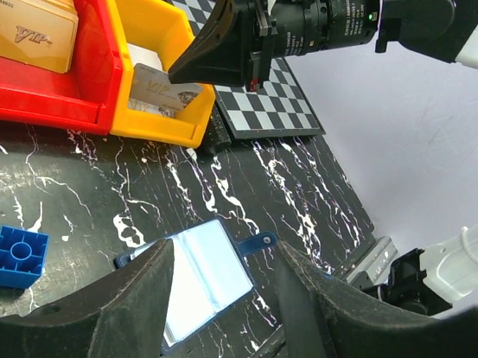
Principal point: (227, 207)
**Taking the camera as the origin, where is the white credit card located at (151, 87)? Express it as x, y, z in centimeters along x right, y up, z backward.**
(-8.6, 13.7, -38.4)

